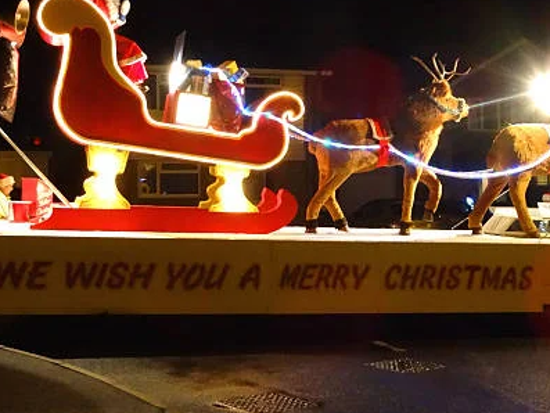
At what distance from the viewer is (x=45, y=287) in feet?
25.6

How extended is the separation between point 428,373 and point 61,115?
5.11 meters

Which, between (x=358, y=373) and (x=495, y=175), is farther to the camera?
(x=495, y=175)

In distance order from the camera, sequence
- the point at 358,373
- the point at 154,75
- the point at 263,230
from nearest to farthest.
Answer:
1. the point at 358,373
2. the point at 263,230
3. the point at 154,75

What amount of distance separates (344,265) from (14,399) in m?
3.98

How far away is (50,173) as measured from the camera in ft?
92.8

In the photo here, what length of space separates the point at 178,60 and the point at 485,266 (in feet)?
15.7

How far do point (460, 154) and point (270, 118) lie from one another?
22.0 metres

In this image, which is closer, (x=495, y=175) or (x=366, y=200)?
(x=495, y=175)

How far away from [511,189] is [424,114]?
5.44 ft

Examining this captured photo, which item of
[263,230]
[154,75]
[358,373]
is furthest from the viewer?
[154,75]

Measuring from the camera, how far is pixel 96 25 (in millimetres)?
8906

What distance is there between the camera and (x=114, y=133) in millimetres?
9043

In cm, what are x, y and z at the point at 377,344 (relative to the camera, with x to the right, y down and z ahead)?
(129, 173, 937)

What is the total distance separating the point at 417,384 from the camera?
7544 millimetres

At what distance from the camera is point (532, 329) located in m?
10.3

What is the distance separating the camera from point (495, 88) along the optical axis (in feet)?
99.5

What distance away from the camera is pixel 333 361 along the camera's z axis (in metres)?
8.50

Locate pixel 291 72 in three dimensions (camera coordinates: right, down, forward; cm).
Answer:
(60, -485, 2702)

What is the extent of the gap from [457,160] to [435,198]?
64.9ft

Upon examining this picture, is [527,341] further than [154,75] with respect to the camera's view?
No

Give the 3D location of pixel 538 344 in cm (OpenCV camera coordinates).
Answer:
(338, 177, 956)

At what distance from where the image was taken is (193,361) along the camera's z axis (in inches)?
330
